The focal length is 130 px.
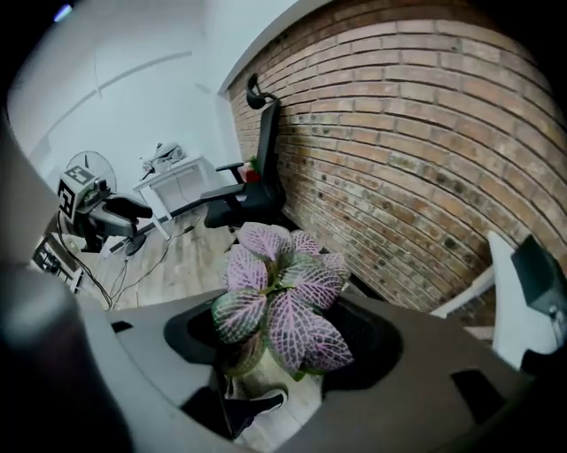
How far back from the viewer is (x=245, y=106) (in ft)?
3.421

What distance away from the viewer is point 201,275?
3.303ft

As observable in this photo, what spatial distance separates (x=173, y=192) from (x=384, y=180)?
7.516 ft

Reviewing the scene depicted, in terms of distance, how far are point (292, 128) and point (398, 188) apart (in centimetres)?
66.0

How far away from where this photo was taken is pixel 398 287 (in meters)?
0.538

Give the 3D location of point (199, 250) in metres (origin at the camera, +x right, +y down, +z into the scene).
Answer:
(-0.826, 0.262, 1.219)

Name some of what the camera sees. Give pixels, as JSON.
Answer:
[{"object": "shoe", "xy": [274, 400]}, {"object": "small potted plant", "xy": [279, 296]}]

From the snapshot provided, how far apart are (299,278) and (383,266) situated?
74.7cm

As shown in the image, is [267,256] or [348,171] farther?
[348,171]

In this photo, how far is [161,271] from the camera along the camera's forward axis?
1.046m

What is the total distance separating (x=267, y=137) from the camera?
63.3cm

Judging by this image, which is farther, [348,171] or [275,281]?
[348,171]

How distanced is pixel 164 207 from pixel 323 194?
2121 millimetres

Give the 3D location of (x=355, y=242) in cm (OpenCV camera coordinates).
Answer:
(41.5, 10.3, 70.4)

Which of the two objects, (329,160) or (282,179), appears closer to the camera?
(329,160)

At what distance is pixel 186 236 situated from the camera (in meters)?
1.404

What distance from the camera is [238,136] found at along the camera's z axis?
152.2cm

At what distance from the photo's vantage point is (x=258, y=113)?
93.9 centimetres
